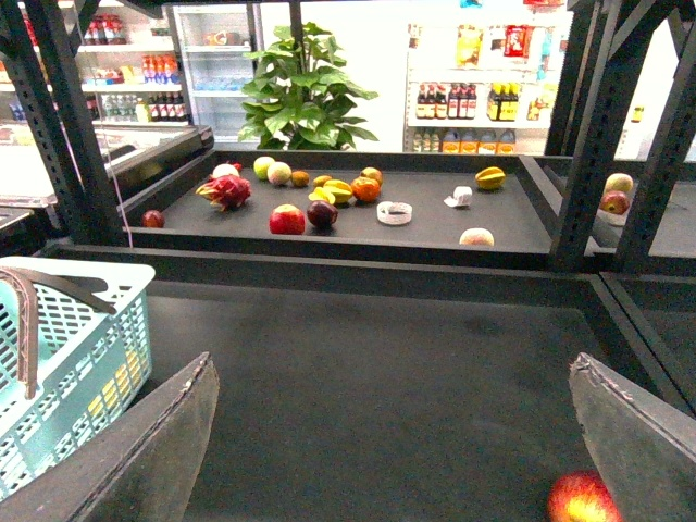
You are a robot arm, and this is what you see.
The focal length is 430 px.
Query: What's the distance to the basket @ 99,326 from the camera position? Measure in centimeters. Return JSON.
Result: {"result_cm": 52.2}
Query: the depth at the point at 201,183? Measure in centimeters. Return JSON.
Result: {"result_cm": 147.0}
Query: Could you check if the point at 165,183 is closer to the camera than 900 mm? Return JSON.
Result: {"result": false}
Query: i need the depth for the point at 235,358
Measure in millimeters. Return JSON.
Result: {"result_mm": 733}
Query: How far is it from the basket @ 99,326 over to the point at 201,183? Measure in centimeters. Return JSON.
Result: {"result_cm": 103.2}
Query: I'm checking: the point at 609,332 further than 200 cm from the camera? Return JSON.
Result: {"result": false}
